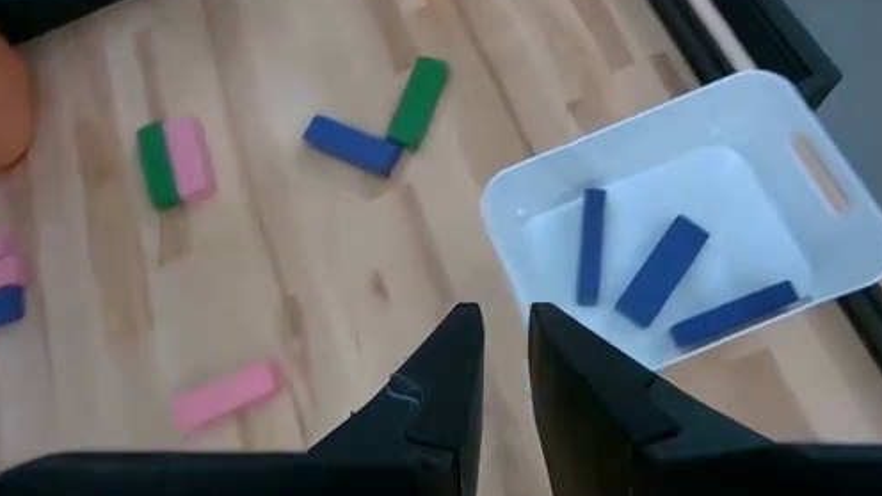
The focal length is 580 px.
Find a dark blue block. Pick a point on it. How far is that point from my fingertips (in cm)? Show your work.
Where the fingertips would meet: pixel (517, 333), depth ≈ 10.9 cm
Dark blue block: pixel (745, 310), depth ≈ 35.0 cm
Forward = object depth − fingertip depth = 35.0 − 10.9 = 24.1 cm
Right of the fingertips ≈ 16.3 cm
Down from the fingertips ≈ 2.7 cm
Total distance = √(forward² + right² + down²) = √(24.1² + 16.3² + 2.7²) = 29.2 cm
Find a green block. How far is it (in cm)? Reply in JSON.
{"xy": [411, 121], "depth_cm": 44.0}
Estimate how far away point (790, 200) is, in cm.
36.6
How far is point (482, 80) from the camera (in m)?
0.459
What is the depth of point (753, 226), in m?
0.385
